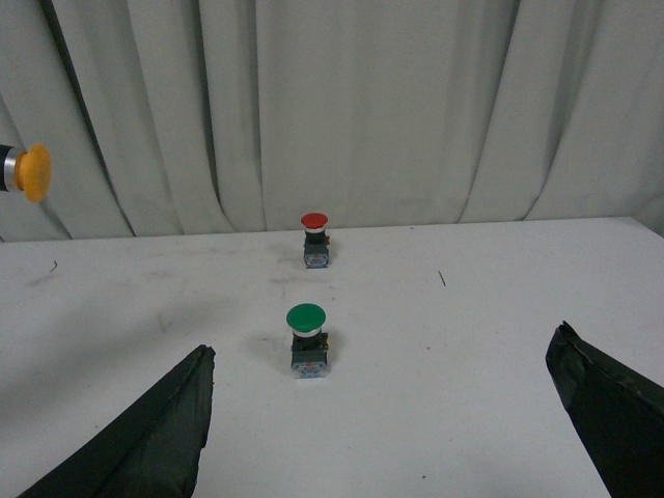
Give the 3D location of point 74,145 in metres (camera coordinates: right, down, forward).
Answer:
(-0.379, -0.159, 0.601)

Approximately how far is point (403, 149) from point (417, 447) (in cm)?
41.8

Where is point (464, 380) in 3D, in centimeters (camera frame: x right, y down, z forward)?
(13.6, 13.1, 42.6)

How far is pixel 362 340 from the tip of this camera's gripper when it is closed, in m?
0.388

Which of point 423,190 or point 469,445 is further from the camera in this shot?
point 423,190

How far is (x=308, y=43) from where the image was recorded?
1.732 ft

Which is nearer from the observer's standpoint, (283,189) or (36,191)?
(36,191)

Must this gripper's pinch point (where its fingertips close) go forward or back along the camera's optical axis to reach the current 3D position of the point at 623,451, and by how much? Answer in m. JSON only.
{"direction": "back", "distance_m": 0.021}

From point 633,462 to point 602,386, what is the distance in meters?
0.014

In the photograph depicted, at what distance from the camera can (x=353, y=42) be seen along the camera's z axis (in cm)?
53.0

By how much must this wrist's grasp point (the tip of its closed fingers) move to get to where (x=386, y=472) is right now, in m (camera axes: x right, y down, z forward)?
(0.037, 0.161, 0.244)

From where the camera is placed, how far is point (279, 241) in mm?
683

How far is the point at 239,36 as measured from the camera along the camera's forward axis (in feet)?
1.723

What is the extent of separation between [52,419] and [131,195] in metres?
0.359

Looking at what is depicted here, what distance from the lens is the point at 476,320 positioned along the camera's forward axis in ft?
1.657

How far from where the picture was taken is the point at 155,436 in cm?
7.2

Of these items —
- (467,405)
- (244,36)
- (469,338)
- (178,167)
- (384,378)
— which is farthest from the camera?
(178,167)

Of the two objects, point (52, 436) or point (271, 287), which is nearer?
point (52, 436)

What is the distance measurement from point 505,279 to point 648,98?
1.121 ft

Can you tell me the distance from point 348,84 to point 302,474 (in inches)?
18.47

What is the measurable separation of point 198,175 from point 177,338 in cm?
26.1

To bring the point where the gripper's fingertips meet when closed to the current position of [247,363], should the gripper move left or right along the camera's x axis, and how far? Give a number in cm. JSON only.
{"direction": "left", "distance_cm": 10.1}

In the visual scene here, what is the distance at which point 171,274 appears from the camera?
60.8 cm

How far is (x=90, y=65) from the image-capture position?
1.757 ft

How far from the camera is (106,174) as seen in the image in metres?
0.641

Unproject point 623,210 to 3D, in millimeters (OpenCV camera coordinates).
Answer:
(510, -77, 719)

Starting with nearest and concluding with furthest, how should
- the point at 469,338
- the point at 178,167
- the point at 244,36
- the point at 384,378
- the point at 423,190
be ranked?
the point at 384,378, the point at 469,338, the point at 244,36, the point at 178,167, the point at 423,190
